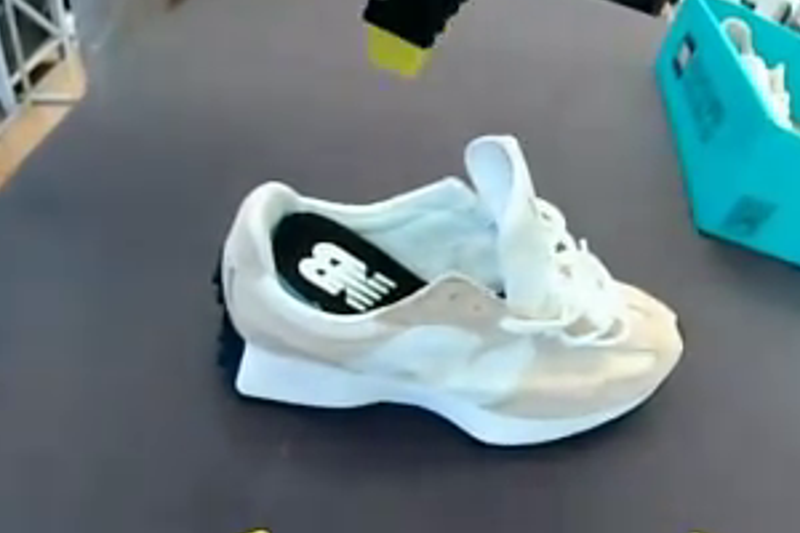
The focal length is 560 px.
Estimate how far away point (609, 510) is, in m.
0.335
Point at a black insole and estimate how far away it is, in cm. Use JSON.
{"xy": [326, 259], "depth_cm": 29.3}
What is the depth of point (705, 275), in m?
0.478
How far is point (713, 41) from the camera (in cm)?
52.2
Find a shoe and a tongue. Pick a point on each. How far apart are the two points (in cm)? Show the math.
Shoe: at (452, 299), depth ≈ 26.0 cm
Tongue: at (500, 171), depth ≈ 24.7 cm
Offset across the image ≈ 6.2 cm
Depth offset = 26.0 − 24.7 = 1.3 cm
Distance = √(offset across the image² + depth offset²) = √(6.2² + 1.3²) = 6.3 cm
